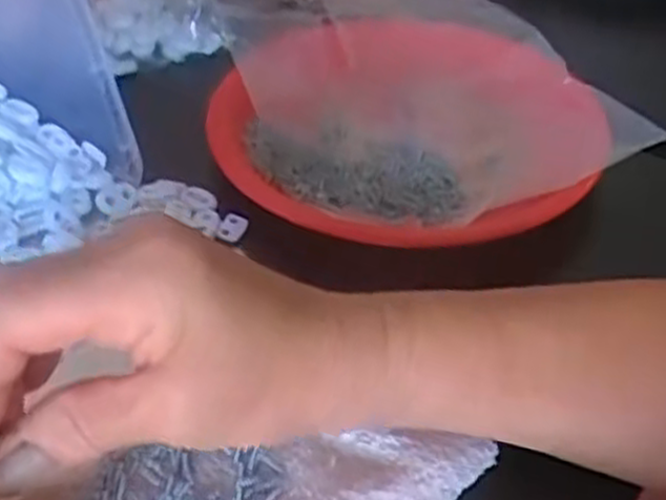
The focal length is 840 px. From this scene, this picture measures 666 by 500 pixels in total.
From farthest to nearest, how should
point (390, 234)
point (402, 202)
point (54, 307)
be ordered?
point (402, 202) → point (390, 234) → point (54, 307)

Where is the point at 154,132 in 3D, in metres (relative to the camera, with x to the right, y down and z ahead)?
(-0.121, -0.080, 0.586)

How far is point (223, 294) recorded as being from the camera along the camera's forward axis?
0.819ft

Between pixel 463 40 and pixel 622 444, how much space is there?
34.2cm

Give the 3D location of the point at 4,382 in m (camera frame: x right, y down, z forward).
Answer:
(-0.094, 0.038, 0.250)

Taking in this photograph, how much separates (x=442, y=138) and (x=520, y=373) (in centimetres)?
24.5

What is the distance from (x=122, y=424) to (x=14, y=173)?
23.3cm

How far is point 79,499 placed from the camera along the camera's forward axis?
1.040 feet

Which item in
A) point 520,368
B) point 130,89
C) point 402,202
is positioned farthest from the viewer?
point 130,89

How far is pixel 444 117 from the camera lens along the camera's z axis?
528mm

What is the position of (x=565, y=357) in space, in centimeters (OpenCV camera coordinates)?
(8.5, 3.9, 30.0)

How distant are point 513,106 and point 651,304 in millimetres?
251

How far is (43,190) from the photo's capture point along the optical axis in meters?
0.45

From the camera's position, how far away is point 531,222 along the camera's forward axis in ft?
1.42

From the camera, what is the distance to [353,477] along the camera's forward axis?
31.6cm

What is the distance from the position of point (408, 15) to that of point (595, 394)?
353mm

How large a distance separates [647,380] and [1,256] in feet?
0.99

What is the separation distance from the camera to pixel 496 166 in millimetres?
504

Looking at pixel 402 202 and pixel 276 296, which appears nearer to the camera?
pixel 276 296

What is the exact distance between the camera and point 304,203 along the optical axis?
446mm

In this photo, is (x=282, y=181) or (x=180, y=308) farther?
(x=282, y=181)

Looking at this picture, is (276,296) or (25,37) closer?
(276,296)

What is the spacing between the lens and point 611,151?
47.2 centimetres
